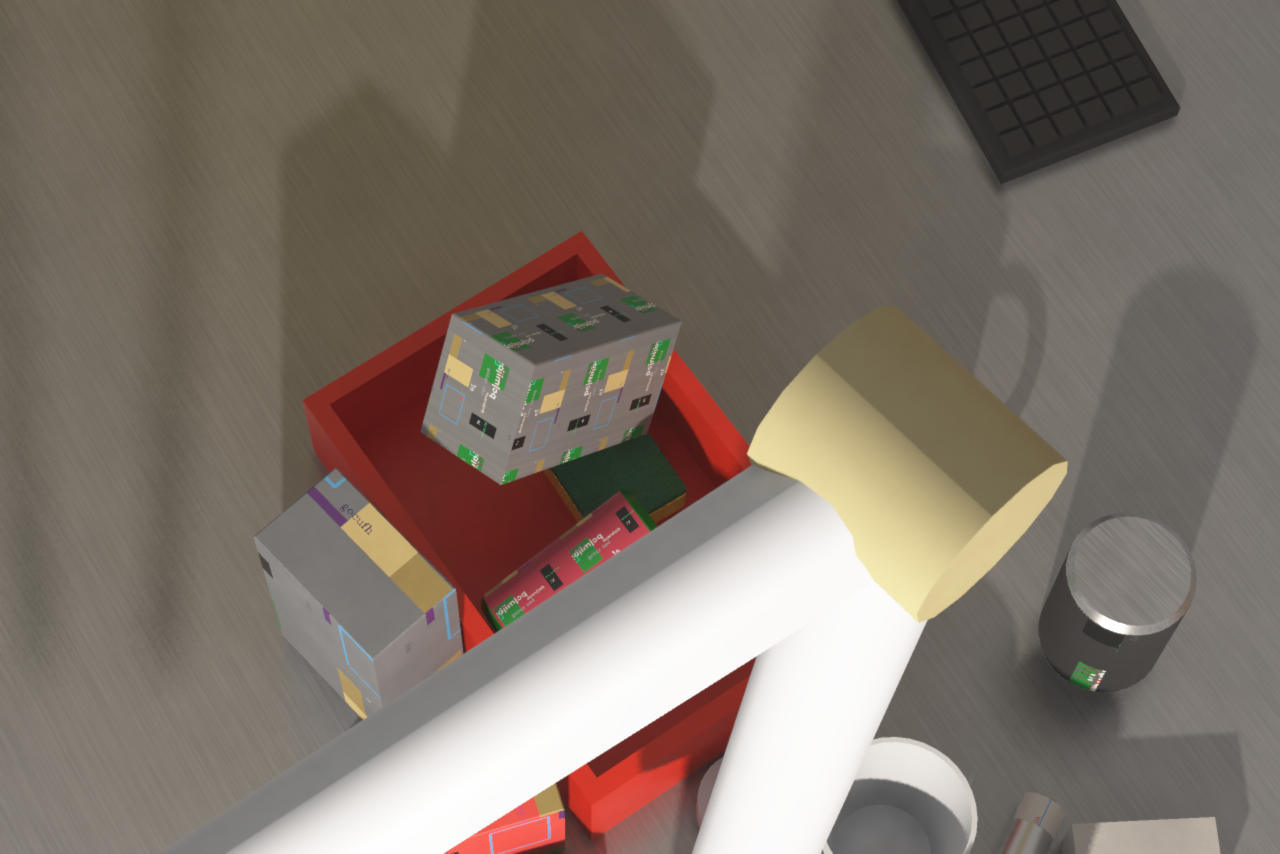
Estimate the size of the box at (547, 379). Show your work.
Real span ≈ 15.7 cm
Edges: (425, 413), (674, 345)
Apparent span = √((674 − 425)² + (413 − 345)²) = 258 px
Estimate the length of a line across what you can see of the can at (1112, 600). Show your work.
Real span ≈ 7.2 cm
Edges: (1060, 569), (1171, 635)
Apparent span = √((1171 − 1060)² + (635 − 569)²) = 129 px
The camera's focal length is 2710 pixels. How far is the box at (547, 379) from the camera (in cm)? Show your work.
Distance = focal length × real span / apparent span = 2710 × 15.7 / 258 = 164.9 cm
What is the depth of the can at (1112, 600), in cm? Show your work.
Distance = focal length × real span / apparent span = 2710 × 7.2 / 129 = 151.3 cm
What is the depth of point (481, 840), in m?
1.495
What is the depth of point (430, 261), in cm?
172.1
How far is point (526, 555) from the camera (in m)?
1.638
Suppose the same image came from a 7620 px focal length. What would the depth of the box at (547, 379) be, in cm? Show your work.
Distance = focal length × real span / apparent span = 7620 × 15.7 / 258 = 463.7 cm
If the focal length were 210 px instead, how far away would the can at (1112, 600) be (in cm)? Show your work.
Distance = focal length × real span / apparent span = 210 × 7.2 / 129 = 11.7 cm
